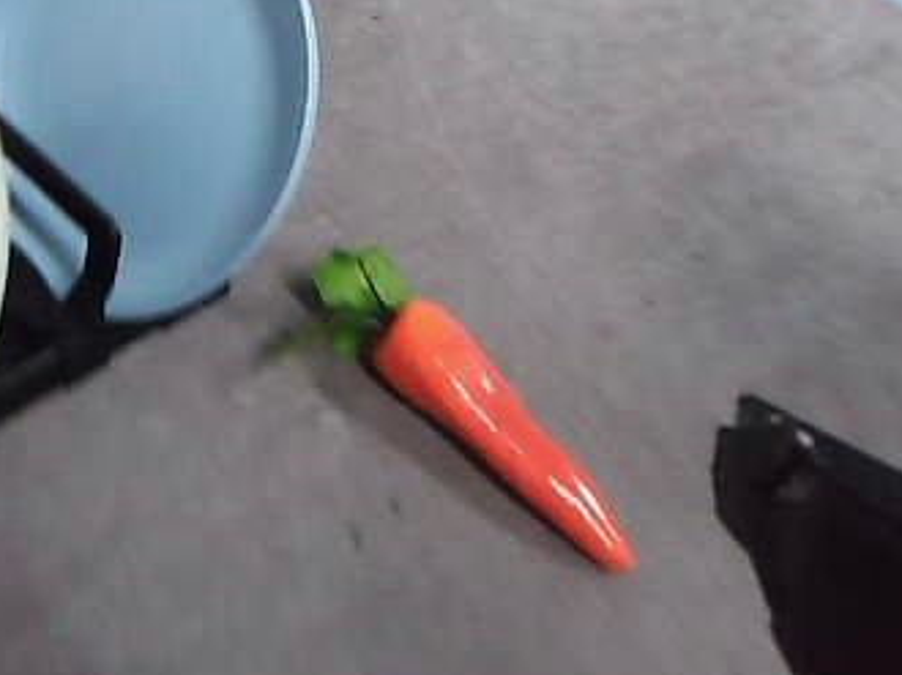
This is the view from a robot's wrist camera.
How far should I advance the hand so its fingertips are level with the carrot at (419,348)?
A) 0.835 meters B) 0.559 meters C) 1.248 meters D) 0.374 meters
D) 0.374 meters
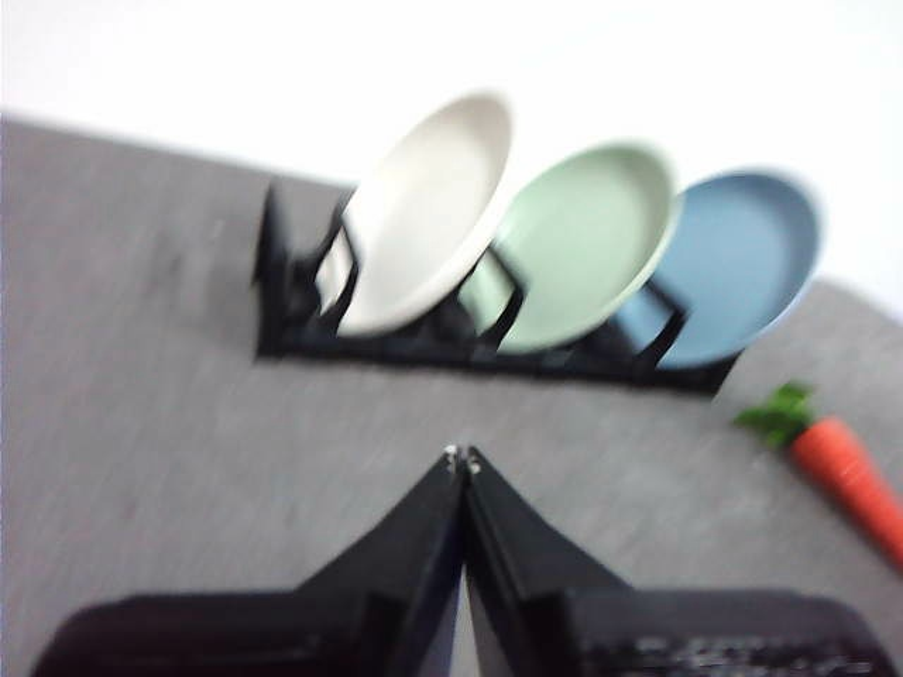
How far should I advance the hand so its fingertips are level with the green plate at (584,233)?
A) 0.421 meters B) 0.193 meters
A) 0.421 meters
